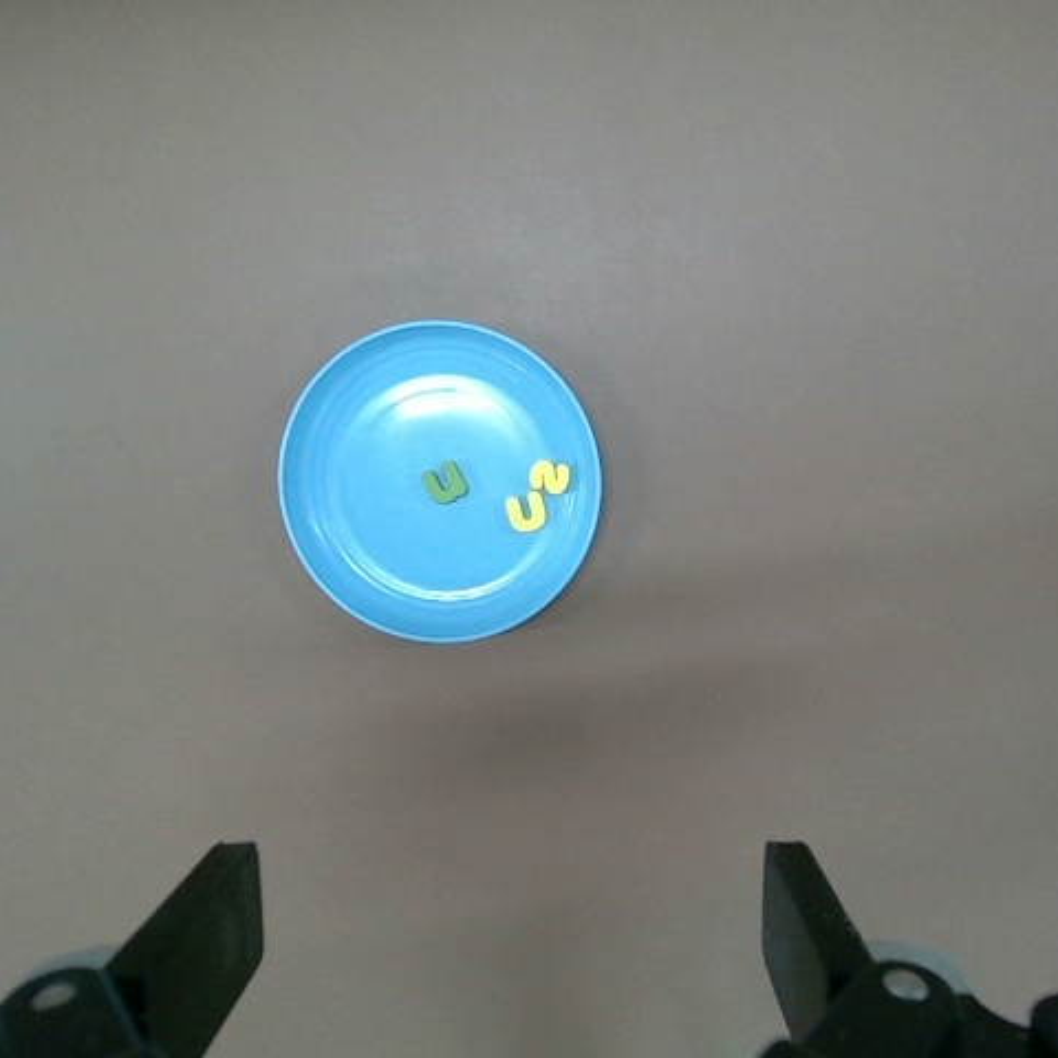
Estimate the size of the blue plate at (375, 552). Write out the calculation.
Actual size ≈ 20.0 cm
Opposite edges: (278, 482), (602, 482)
Size in the image = 602 − 278 = 324 px
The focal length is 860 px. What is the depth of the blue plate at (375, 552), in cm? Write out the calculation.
Depth = focal length × actual size / size in the image = 860 × 20.0 / 324 = 53.1 cm
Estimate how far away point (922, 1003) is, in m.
0.10
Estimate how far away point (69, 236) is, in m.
0.52
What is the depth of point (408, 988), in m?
0.60
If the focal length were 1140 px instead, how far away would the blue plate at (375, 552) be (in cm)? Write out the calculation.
Depth = focal length × actual size / size in the image = 1140 × 20.0 / 324 = 70.4 cm
